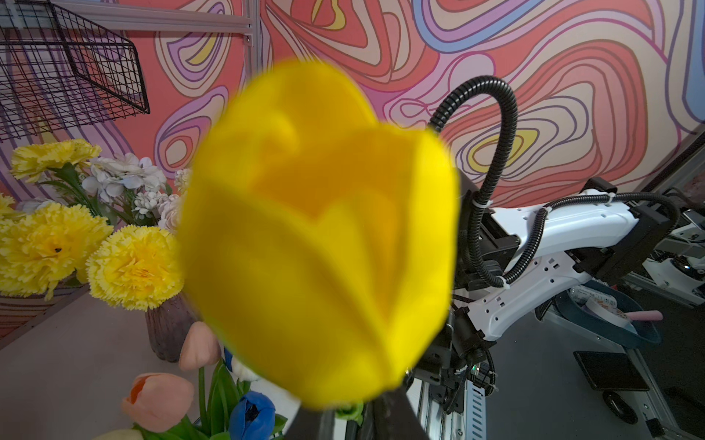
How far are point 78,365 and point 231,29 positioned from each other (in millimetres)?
726

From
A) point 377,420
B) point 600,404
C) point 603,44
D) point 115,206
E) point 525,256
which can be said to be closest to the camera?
point 377,420

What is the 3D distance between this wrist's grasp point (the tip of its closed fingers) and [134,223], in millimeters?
369

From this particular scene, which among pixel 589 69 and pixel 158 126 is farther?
pixel 158 126

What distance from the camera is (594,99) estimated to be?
489 mm

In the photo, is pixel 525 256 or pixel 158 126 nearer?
pixel 525 256

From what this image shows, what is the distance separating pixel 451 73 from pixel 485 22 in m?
0.099

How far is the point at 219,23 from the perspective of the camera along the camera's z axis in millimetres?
583

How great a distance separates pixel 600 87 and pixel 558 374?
0.607 m

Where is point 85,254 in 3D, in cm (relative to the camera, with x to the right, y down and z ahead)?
(-22.9, 3.1, 21.0)

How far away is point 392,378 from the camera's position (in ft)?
0.223

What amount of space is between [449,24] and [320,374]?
64.4cm

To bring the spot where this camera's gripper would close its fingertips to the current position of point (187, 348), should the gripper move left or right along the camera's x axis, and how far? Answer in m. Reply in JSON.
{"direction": "left", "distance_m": 0.157}

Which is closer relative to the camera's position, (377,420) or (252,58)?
(377,420)

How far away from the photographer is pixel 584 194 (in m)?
0.353

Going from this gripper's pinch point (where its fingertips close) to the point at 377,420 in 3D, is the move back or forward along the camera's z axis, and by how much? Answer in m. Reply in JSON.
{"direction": "back", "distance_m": 0.030}

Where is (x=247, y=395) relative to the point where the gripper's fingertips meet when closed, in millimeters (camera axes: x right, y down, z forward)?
(-78, 72, 83)

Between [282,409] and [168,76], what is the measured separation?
66.1 cm

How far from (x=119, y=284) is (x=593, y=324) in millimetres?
1033

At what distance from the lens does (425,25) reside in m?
0.527

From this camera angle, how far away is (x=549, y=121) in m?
0.534

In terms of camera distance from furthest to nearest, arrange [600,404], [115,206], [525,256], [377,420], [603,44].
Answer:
1. [600,404]
2. [603,44]
3. [115,206]
4. [525,256]
5. [377,420]

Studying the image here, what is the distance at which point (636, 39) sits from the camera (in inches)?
16.98

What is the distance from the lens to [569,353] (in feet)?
2.118

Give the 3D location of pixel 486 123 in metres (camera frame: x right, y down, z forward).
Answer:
(0.311, -0.204, 0.579)

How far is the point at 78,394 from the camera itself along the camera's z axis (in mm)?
394

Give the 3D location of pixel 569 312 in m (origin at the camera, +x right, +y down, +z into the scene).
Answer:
(0.631, 0.265, 0.721)
